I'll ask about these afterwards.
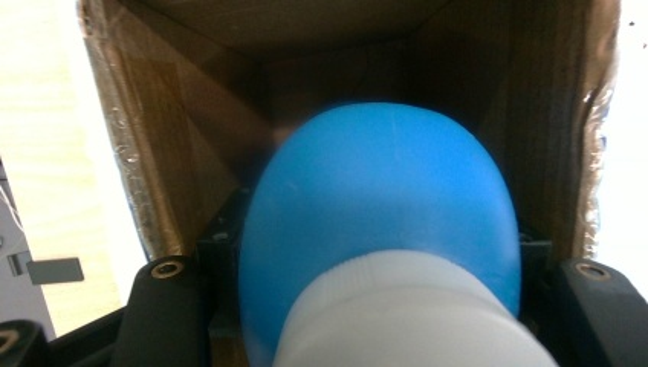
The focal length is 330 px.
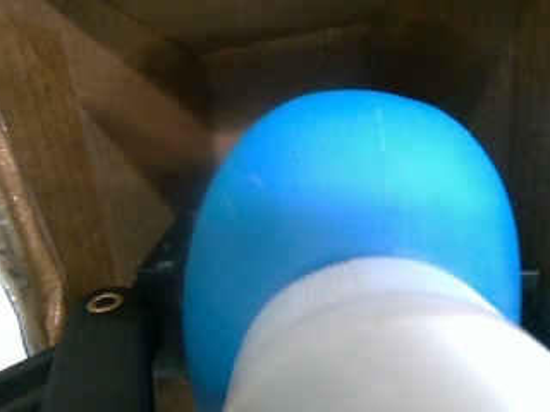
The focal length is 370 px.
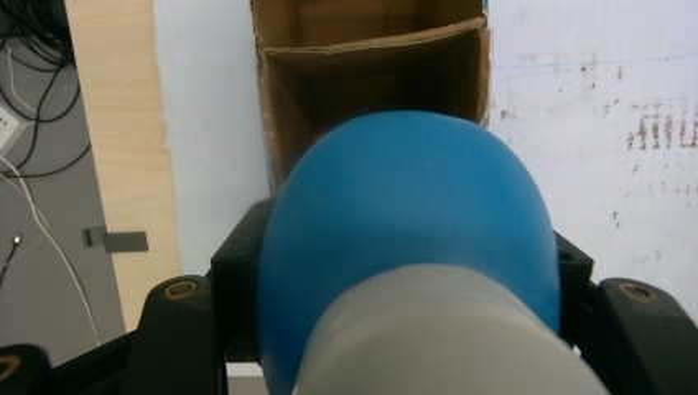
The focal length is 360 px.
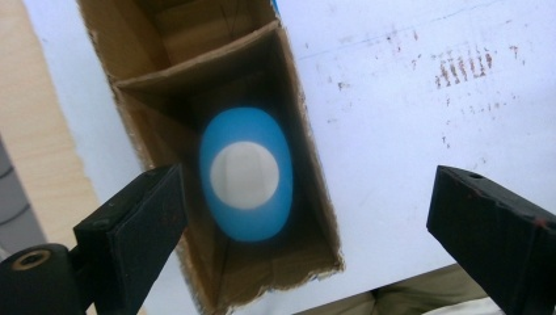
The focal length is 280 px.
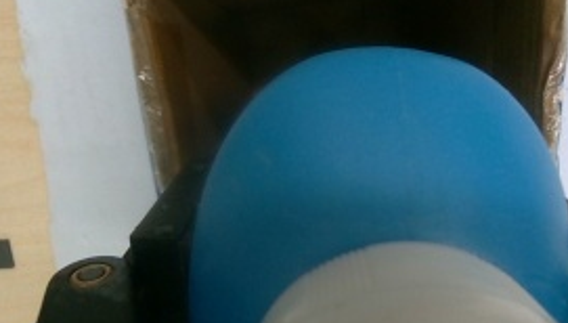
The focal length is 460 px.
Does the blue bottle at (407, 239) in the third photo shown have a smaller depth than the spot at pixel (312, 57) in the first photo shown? Yep
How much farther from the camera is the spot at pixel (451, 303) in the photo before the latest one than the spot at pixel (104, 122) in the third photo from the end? 14.0 cm
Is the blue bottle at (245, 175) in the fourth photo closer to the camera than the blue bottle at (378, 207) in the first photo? Nope
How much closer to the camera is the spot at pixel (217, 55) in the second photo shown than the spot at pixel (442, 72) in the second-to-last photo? 13.6 cm
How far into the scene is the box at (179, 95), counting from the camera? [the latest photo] Approximately 12.6 cm
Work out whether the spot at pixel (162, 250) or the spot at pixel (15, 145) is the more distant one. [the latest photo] The spot at pixel (15, 145)
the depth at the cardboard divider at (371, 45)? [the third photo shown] Approximately 15.4 cm
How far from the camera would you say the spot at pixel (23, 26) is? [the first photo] Approximately 23.5 cm
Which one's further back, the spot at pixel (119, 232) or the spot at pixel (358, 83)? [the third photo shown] The spot at pixel (119, 232)
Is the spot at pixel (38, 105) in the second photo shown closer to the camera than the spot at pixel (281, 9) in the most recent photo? Yep
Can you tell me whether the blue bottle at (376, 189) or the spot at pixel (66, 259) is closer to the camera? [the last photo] The blue bottle at (376, 189)
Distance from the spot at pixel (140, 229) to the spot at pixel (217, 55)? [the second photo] Approximately 13.2 cm
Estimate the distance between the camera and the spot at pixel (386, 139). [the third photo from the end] Approximately 7.9 cm
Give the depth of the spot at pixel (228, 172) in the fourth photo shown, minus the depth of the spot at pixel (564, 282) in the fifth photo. 7.3 cm
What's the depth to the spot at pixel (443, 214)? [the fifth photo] Approximately 6.7 cm
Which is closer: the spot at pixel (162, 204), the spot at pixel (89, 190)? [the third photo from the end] The spot at pixel (162, 204)
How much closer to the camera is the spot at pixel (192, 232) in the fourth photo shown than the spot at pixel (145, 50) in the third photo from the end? 13.3 cm
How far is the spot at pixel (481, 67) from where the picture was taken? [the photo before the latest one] Approximately 33.4 cm
